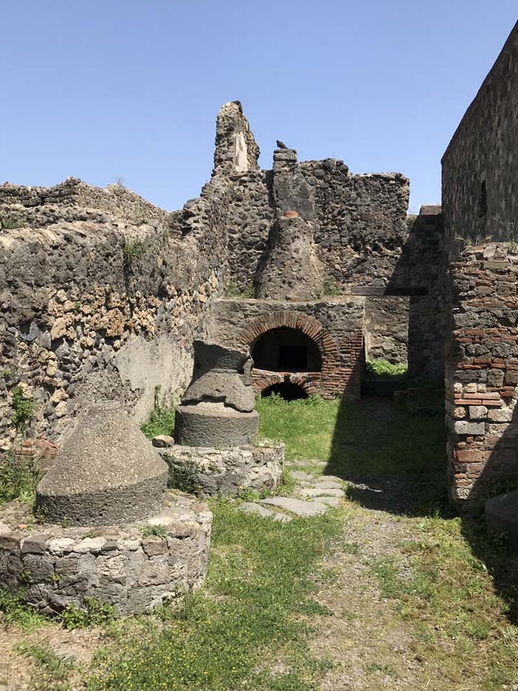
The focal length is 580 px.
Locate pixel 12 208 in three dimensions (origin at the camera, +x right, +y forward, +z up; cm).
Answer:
(-407, 965, 227)

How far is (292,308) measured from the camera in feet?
45.7

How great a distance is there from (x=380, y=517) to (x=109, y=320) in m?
4.57

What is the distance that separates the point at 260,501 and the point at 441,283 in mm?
10615

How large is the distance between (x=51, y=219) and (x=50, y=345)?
326cm

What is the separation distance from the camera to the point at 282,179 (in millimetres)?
16227

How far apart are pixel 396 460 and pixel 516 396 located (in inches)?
123

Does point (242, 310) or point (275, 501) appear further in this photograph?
point (242, 310)

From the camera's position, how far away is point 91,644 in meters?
3.72

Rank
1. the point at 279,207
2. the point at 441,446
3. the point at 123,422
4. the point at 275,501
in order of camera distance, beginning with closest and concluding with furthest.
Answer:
the point at 123,422
the point at 275,501
the point at 441,446
the point at 279,207

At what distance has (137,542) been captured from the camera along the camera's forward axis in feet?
13.6

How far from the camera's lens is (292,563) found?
5.09 meters

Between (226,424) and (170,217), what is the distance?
26.5 ft

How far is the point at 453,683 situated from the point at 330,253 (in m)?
14.1

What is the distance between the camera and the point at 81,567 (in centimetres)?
402

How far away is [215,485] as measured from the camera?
6903 mm

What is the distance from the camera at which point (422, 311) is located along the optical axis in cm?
1586

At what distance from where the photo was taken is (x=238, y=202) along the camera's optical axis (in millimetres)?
16410

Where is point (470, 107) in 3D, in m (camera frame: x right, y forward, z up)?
(4.50, 12.23, 5.06)

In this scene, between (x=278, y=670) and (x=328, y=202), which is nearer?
(x=278, y=670)

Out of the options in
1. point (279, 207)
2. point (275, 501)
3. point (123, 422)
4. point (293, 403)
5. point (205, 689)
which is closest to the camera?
point (205, 689)

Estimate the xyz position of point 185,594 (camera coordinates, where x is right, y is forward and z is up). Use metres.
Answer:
(-0.55, 4.36, -1.87)
